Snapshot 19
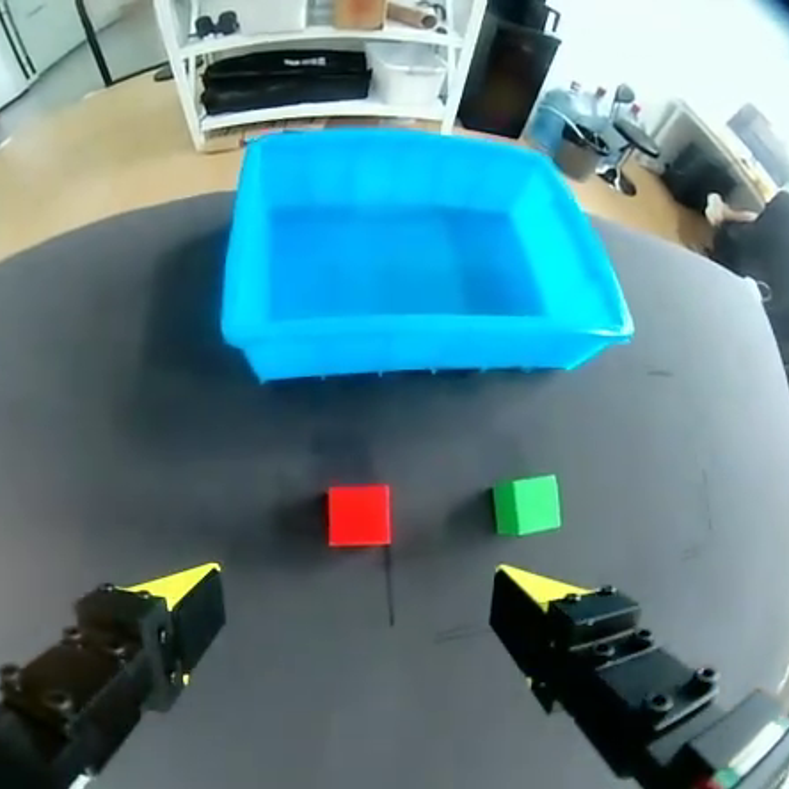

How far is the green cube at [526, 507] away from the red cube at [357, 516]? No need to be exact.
9 cm
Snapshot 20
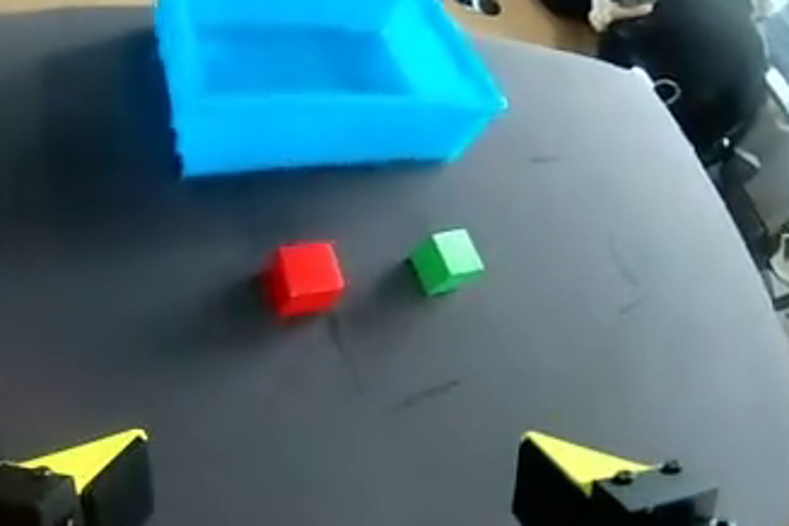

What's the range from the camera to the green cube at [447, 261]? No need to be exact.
The green cube at [447, 261] sits about 30 cm away.
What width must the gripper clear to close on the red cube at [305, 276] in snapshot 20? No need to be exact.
4 cm, roughly.
